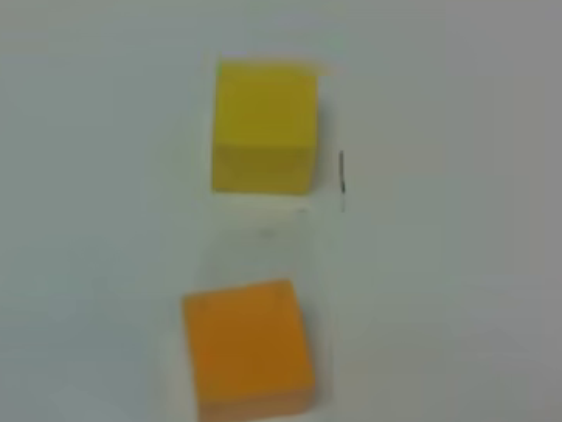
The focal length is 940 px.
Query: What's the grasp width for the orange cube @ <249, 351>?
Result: Looks like 4.1 centimetres.
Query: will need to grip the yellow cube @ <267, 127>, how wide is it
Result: It's about 4.0 centimetres across.
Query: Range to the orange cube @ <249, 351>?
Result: The depth is 32.5 centimetres.
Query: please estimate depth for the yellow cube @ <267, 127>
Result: Looks like 36.5 centimetres.
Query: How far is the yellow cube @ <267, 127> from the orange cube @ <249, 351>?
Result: Just about 9.2 centimetres.
